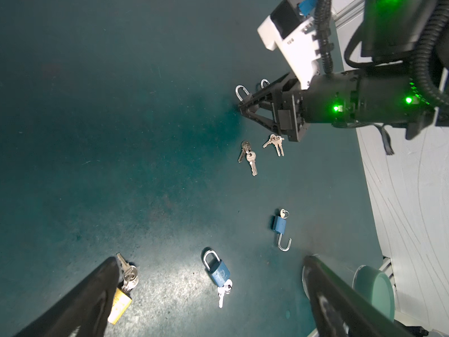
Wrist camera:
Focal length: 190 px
Prompt: By how much, and which way, is the key at x=250, y=156 off to the side of the gripper? Roughly is fine. Spell it out.
Response: Seven centimetres right

Prompt: Test item: indicate whether the blue padlock at x=278, y=227 is located left or right of the gripper.
Response: Right

Prompt: Forward distance along the tool axis, fingertips to the key at x=250, y=156? Roughly is fine. Spell it out.
Response: Twenty-four centimetres

Prompt: The blue padlock at x=278, y=227 — how far ahead of the fingertips along the approach axis? Roughly is fine. Spell it out.
Response: Nineteen centimetres

